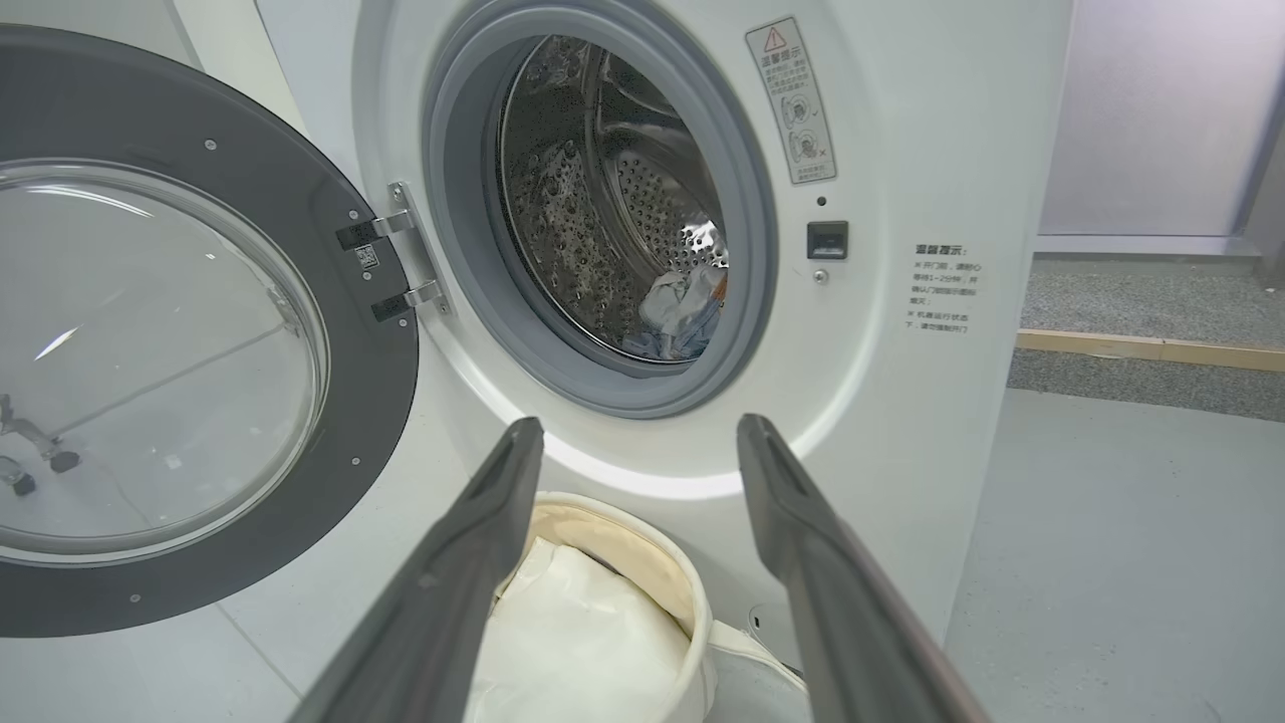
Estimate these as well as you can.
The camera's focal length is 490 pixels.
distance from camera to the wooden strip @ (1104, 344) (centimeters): 68.1
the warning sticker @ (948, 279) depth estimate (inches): 9.0
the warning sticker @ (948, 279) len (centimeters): 4.3
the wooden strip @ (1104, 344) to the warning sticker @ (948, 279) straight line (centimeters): 68.8
